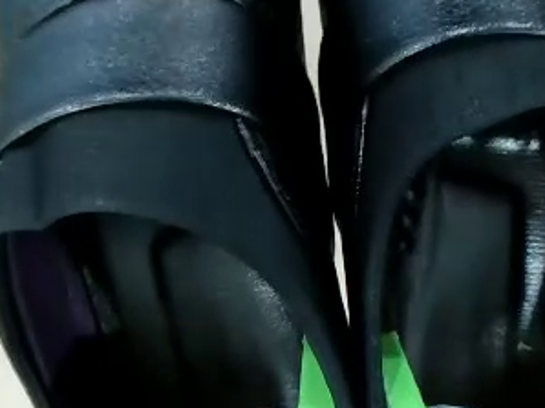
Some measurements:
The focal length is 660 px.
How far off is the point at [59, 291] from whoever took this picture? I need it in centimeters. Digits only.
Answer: 13.1
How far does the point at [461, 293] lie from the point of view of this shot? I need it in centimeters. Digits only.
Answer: 14.4
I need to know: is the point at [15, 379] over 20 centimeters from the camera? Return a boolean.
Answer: true
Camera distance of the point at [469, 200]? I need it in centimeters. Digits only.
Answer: 13.8
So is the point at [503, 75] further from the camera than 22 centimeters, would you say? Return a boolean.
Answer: false
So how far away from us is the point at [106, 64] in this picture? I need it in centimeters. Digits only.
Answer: 11.1
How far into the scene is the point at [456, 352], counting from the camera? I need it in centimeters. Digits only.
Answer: 14.7
